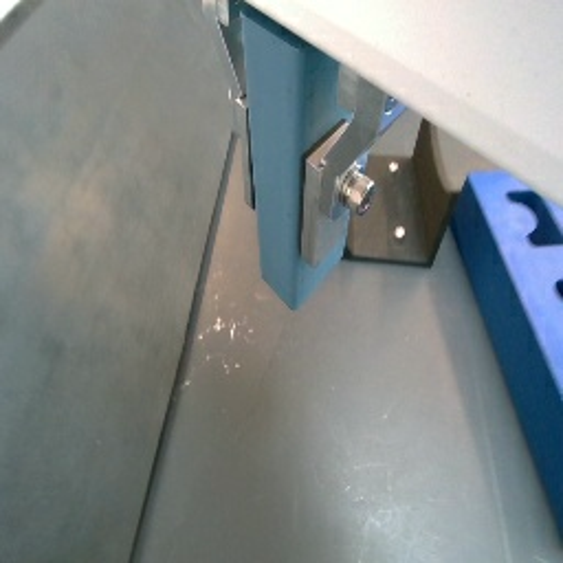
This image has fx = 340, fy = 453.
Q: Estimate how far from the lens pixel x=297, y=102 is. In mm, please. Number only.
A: 104
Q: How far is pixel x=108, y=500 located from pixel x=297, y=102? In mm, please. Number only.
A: 228
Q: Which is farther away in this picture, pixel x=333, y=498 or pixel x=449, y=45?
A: pixel x=333, y=498
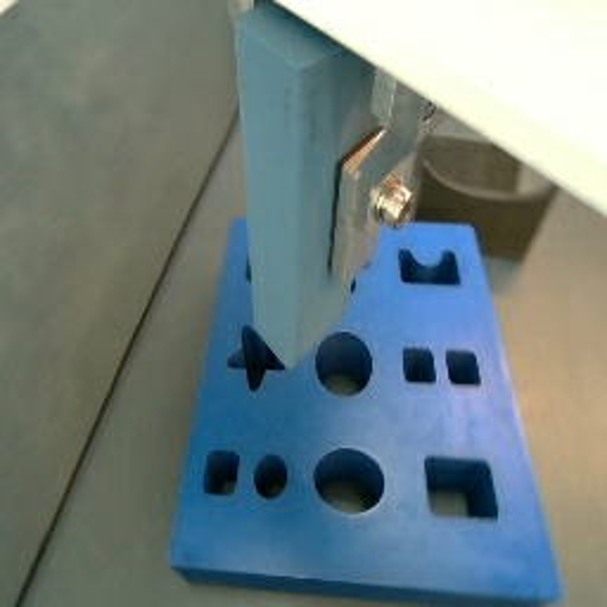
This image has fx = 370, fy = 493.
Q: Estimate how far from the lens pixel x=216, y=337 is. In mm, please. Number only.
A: 295
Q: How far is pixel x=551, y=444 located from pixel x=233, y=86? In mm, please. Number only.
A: 498
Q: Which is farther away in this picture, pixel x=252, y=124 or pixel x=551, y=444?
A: pixel x=551, y=444
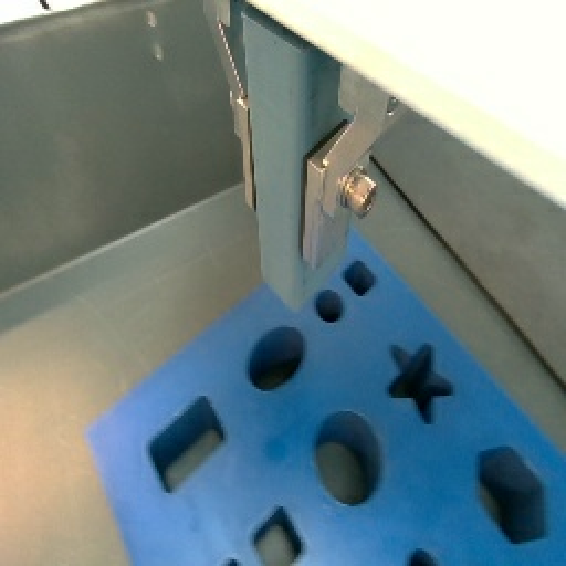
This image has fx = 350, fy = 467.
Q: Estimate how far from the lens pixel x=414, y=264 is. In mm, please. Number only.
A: 345
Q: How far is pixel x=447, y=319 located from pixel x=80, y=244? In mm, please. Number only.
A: 351
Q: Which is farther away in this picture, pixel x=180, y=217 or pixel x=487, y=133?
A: pixel x=180, y=217
